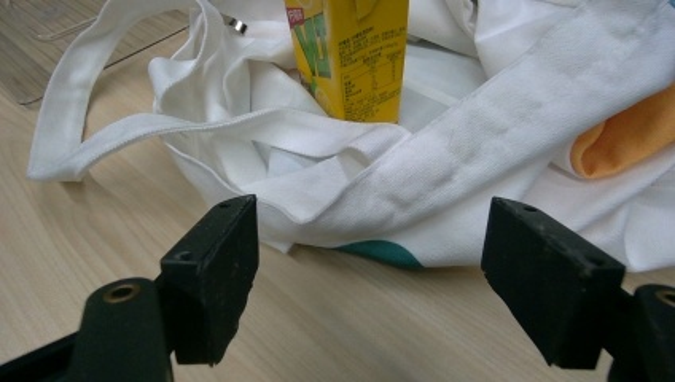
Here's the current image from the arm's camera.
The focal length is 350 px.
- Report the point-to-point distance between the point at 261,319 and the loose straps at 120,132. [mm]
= 110
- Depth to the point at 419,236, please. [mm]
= 157
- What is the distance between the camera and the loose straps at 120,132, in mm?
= 164
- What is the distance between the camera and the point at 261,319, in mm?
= 158
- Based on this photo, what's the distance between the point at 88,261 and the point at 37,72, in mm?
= 200
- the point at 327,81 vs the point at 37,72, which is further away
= point at 37,72
